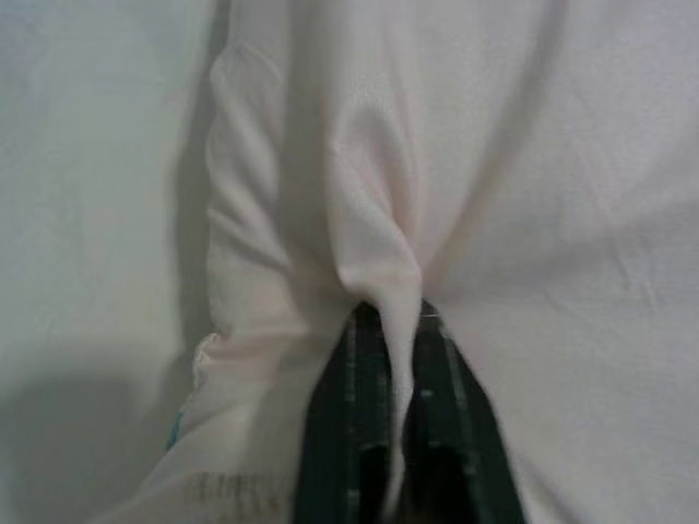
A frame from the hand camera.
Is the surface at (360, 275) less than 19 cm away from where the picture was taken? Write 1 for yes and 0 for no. 1
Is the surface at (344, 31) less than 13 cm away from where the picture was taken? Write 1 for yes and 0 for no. 1
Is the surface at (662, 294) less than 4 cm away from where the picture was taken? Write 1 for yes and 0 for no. 0
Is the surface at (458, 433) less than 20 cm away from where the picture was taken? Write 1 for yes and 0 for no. 1
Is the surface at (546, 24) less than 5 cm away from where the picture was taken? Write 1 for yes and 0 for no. 0
